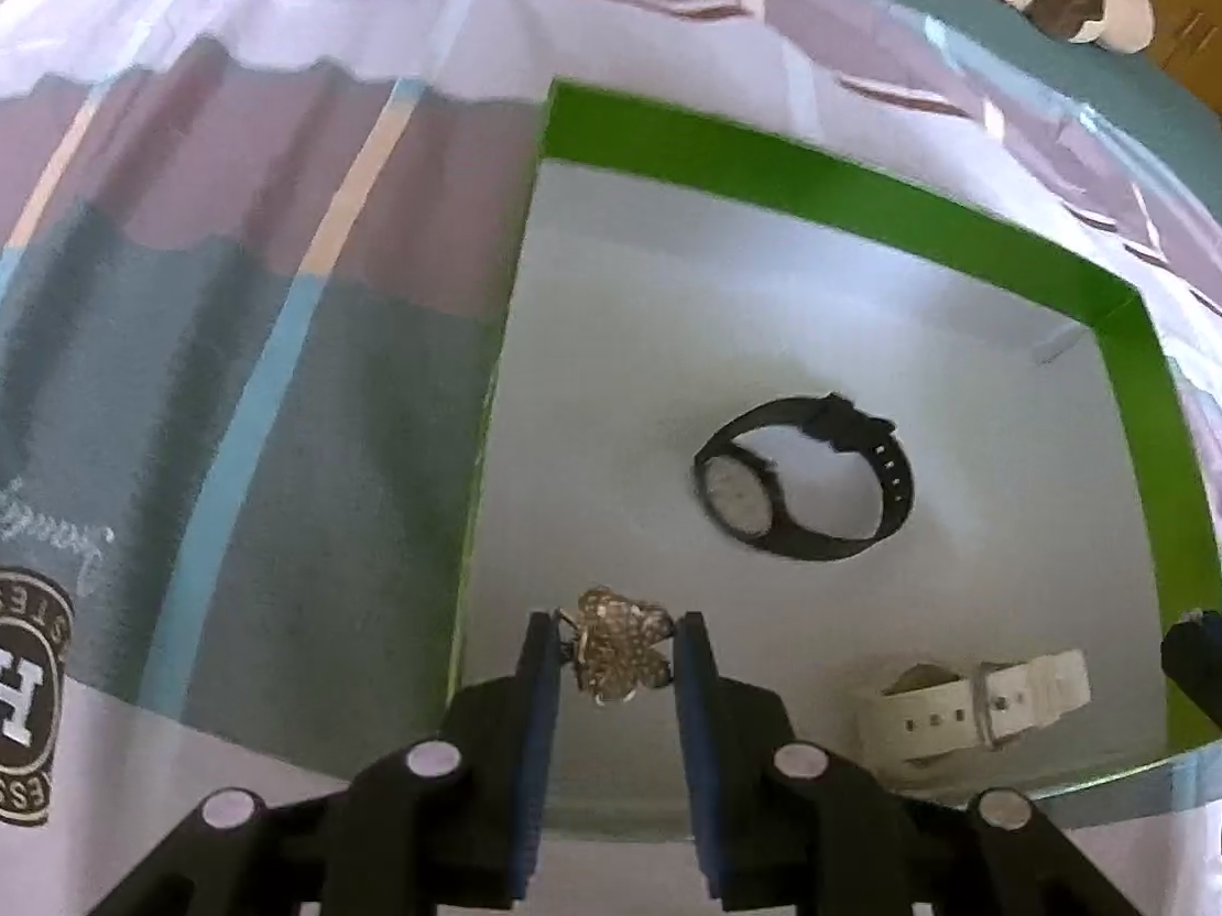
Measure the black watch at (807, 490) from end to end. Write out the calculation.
True size ≈ 5.7 cm
Edge pixels: (773, 401), (834, 559)
Size in pixels = √((834 - 773)² + (559 - 401)²) = 169 px
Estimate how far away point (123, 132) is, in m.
0.205
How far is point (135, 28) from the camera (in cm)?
25.4
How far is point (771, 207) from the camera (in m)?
0.228
